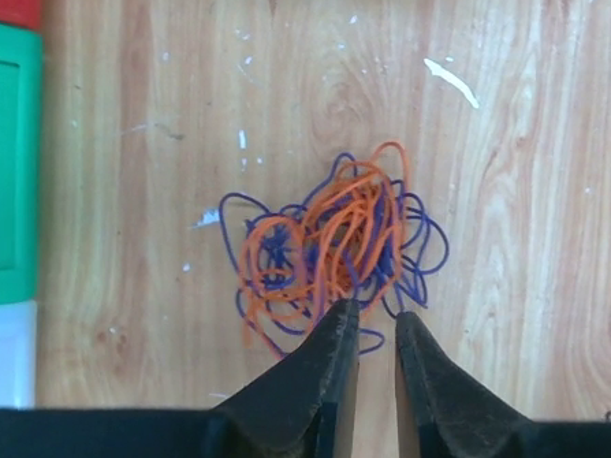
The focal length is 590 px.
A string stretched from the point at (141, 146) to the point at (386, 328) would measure 6.0 inches.
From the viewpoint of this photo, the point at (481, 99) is 11.1 inches away.
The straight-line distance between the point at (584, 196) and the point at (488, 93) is 2.8 inches.
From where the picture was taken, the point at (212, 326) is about 12.2 inches away.
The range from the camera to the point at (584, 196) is 11.0 inches.
